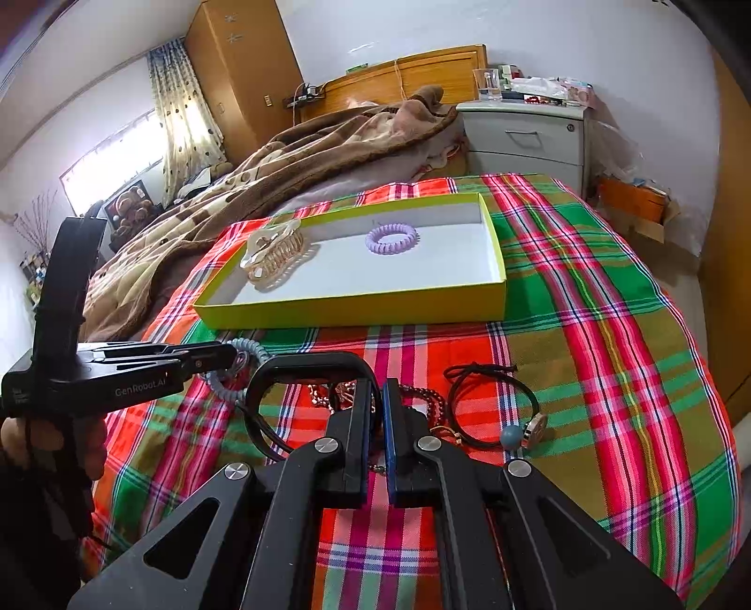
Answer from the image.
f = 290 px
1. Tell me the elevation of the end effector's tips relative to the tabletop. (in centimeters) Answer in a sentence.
The fingertips are 3.6cm off the tabletop.
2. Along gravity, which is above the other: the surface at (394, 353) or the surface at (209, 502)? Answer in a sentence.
Of the surface at (394, 353) and the surface at (209, 502), the surface at (209, 502) is higher.
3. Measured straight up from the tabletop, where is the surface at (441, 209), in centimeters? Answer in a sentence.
Relative to the tabletop, the height of the surface at (441, 209) is 1.6cm.
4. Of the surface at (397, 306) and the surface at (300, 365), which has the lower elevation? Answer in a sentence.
Of the surface at (397, 306) and the surface at (300, 365), the surface at (397, 306) is lower.
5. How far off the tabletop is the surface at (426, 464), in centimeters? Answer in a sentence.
The surface at (426, 464) is 6.7cm above the tabletop.
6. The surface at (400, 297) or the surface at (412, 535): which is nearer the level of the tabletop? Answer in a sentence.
The one that's lower is the surface at (412, 535).
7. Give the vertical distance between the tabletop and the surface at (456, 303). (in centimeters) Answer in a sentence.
The surface at (456, 303) is 2.0cm above the tabletop.
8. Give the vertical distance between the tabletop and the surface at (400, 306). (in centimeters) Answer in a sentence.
Measured up from the tabletop, the surface at (400, 306) is at 2.0cm.
